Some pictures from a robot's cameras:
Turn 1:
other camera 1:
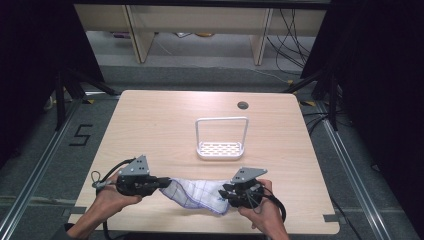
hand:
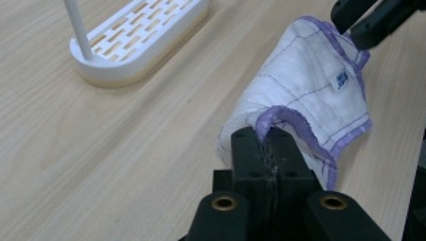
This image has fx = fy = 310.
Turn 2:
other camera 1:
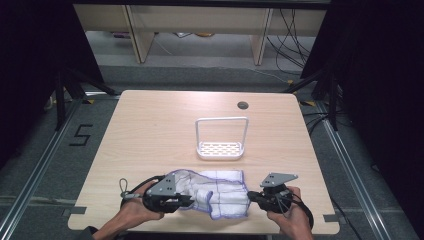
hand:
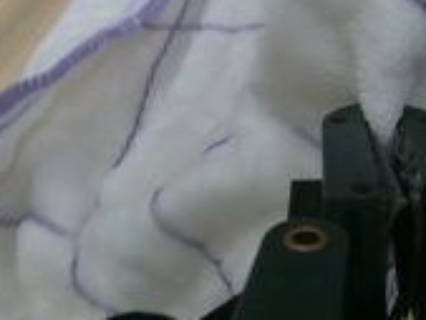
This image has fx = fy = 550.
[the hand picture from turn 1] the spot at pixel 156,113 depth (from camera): 26 cm
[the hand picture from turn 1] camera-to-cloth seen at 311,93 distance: 20 cm
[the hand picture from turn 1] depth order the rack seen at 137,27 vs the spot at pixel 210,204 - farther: the rack seen at 137,27
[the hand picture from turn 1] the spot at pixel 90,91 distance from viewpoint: 27 cm
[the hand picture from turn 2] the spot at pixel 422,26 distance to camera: 11 cm
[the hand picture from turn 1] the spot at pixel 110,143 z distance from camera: 24 cm
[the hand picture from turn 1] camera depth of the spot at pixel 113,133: 24 cm
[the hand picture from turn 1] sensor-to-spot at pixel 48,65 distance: 28 cm
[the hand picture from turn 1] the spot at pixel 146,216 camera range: 20 cm
